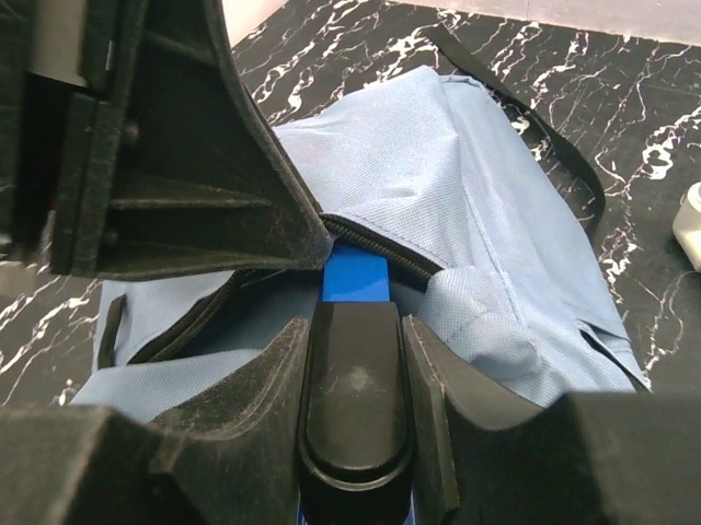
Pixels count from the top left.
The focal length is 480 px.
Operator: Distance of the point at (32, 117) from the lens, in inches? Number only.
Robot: 3.7
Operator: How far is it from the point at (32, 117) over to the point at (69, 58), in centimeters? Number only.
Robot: 1.6
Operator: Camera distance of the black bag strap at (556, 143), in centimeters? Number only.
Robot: 43.9
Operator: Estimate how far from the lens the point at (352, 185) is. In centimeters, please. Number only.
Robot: 20.1
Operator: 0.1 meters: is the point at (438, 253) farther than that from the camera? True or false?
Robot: True
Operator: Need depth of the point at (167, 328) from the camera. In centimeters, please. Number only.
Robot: 19.2
